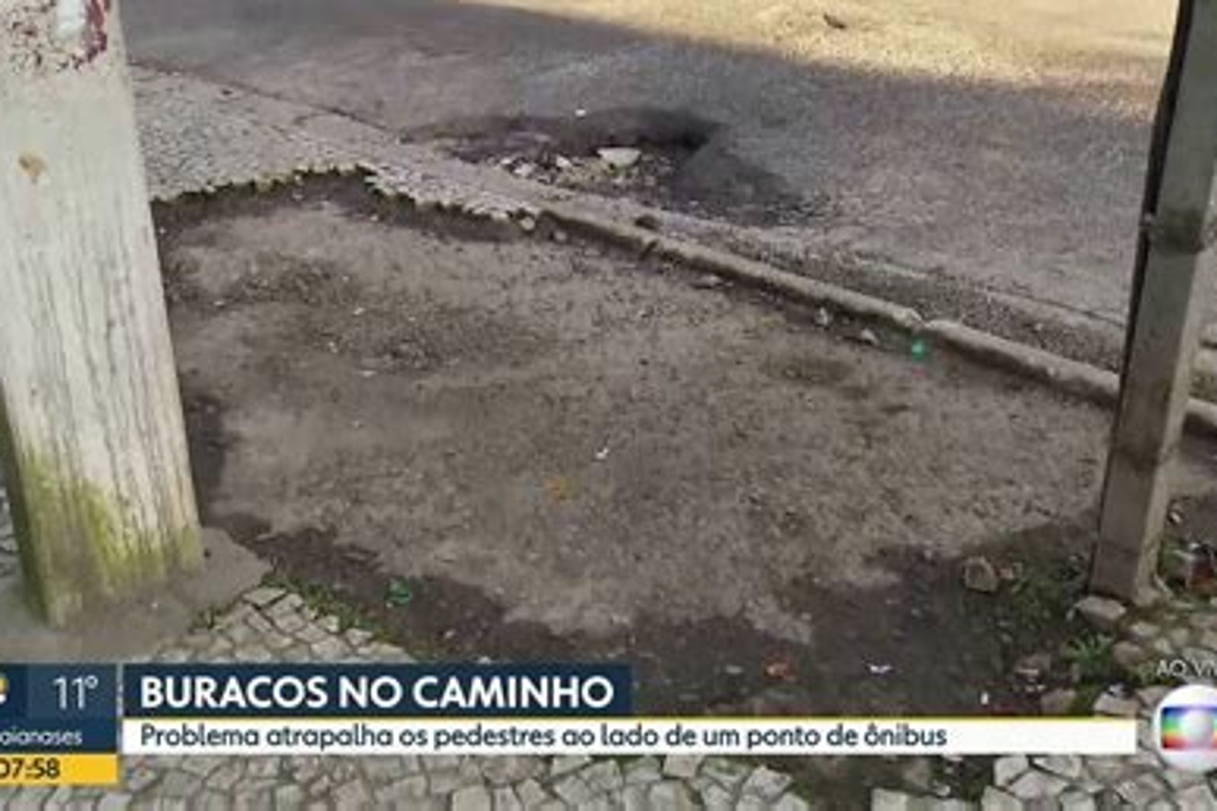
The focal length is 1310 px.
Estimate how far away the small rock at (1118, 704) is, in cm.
301.8
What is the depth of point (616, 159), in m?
7.30
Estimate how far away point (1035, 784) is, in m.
2.83
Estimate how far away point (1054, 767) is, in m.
2.88
